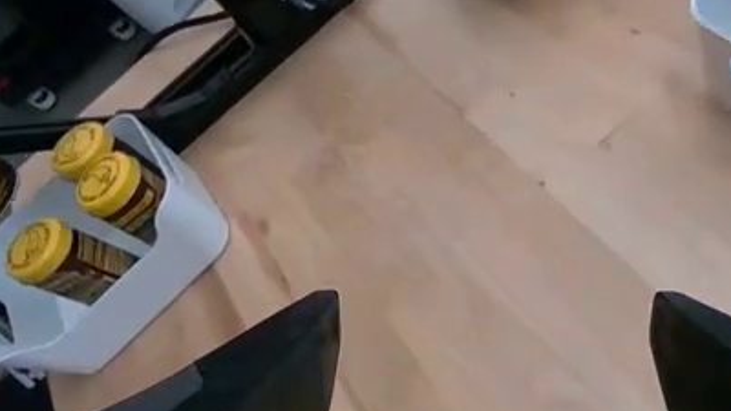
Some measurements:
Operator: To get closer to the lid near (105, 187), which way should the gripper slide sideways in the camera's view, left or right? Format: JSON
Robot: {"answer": "left"}
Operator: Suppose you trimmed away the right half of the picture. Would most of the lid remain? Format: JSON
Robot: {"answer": "yes"}
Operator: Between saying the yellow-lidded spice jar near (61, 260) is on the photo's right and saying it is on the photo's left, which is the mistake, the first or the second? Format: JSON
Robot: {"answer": "the first"}
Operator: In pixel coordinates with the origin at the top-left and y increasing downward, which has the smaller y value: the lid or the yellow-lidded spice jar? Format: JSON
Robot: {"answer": "the lid"}
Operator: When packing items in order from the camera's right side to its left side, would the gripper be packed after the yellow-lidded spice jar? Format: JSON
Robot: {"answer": "no"}
